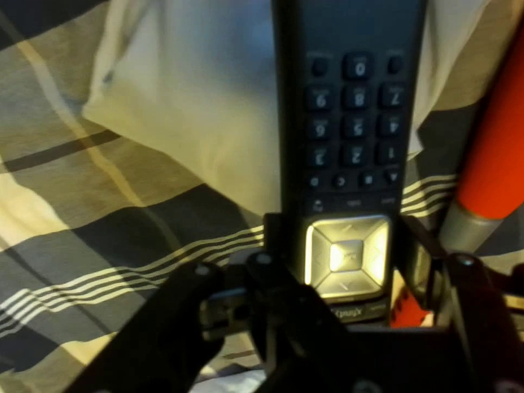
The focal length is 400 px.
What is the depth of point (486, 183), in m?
0.293
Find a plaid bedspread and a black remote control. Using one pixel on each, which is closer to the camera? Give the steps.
Plaid bedspread: at (60, 214), depth ≈ 35.9 cm
Black remote control: at (346, 40), depth ≈ 12.7 cm
Depths: 12.7 < 35.9
Answer: black remote control
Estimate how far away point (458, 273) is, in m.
0.117
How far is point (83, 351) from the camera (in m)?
0.517
